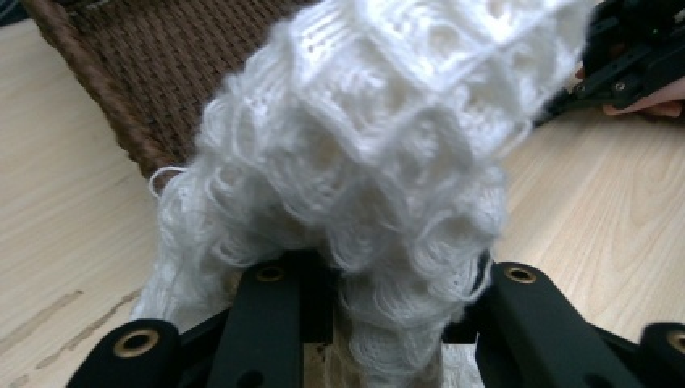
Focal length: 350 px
> In terms of distance from the camera, does the basket at 121,73 exceed the cloth at 388,138? Yes or no?
Yes
> How far apart, point to point, are the spot at pixel 178,86 and the cloth at 388,138? Answer in m.
0.288
> Estimate depth: the spot at pixel 20,285. Answer in m.
0.195
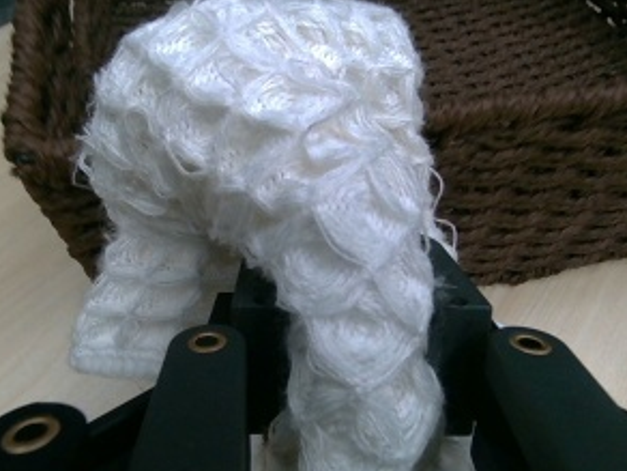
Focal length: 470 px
> In terms of distance from the camera, does the spot at pixel 512,306 exceed the basket wall at 595,173? Yes or no?
Yes
> How far apart, point to point, are the basket wall at 595,173 and the spot at pixel 84,237? Answer in m.
0.179
> Estimate depth: the cloth at 273,117. Answer in m.
0.067
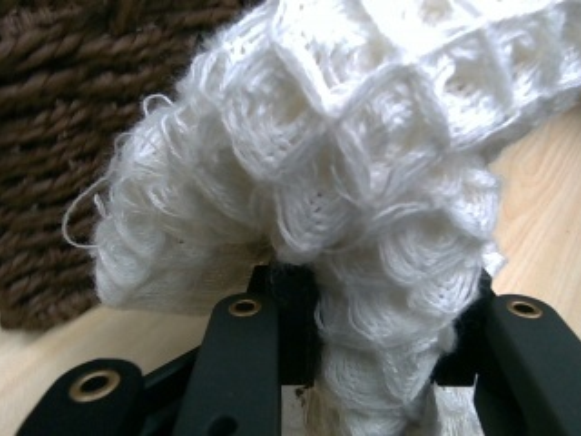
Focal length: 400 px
> How far apart, point to point, are the spot at pixel 438,200 and the spot at pixel 451,344? Answer in m.
0.031
> Estimate depth: the spot at pixel 438,200. Answer in m.
0.059
